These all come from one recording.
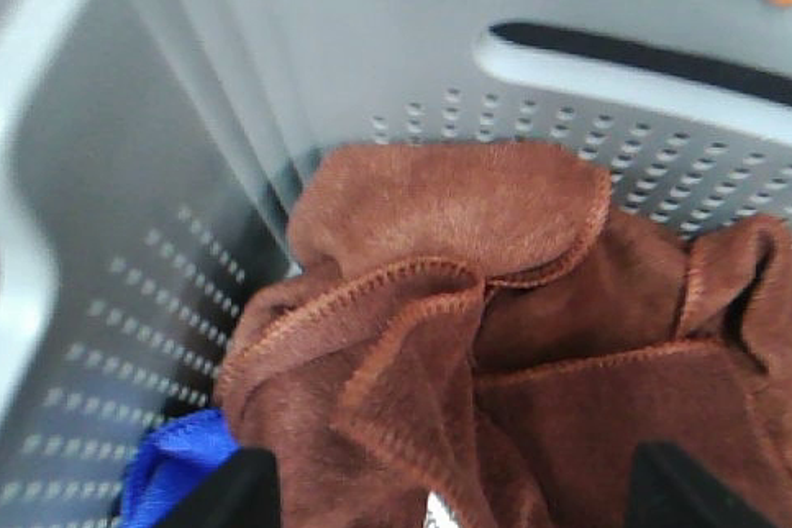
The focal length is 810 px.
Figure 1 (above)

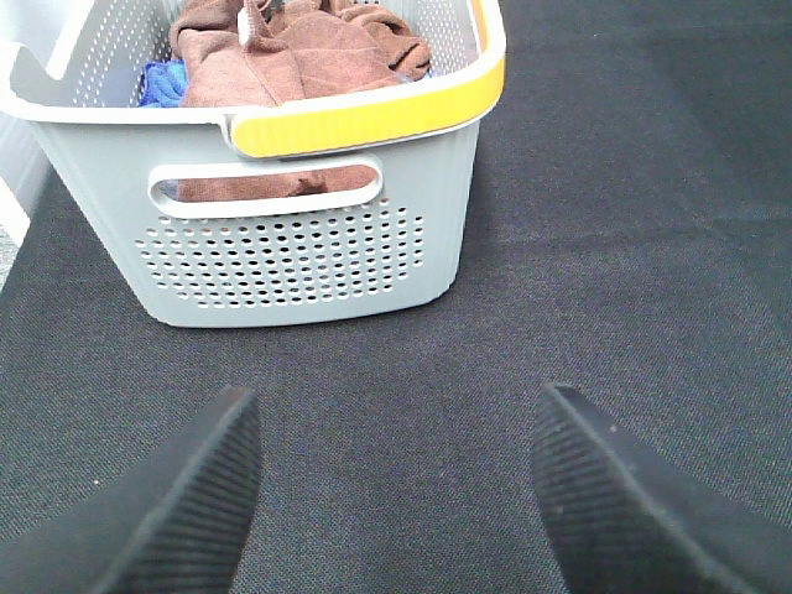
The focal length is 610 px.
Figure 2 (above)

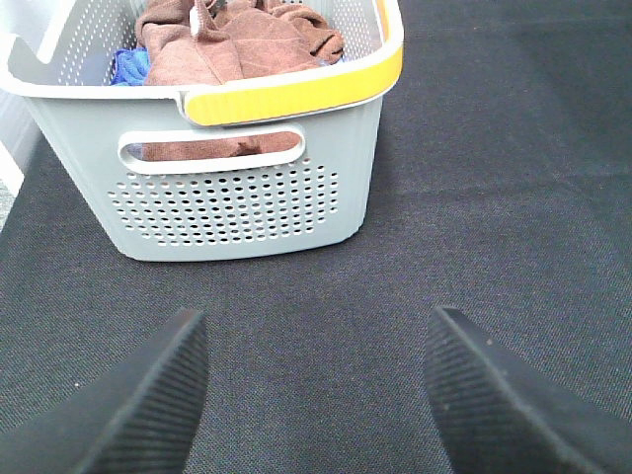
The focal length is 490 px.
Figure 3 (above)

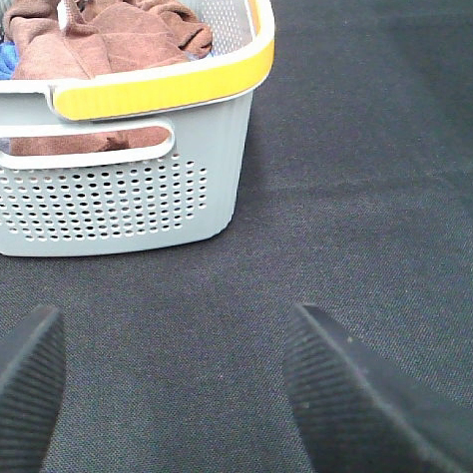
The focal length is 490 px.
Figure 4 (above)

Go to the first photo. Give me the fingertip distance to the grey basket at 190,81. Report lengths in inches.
The distance separating the grey basket at 190,81 from the fingertips is 4.5 inches.
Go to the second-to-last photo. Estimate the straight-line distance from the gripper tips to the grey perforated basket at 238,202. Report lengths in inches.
The gap from the gripper tips to the grey perforated basket at 238,202 is around 10.2 inches.
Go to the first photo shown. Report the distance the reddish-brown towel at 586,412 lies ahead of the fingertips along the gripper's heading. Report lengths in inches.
Projected onto the approach axis, the distance from the fingertips to the reddish-brown towel at 586,412 comes to 4.4 inches.
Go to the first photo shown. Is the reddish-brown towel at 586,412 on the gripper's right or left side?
To grasp the reddish-brown towel at 586,412, the jaws have to slide right.
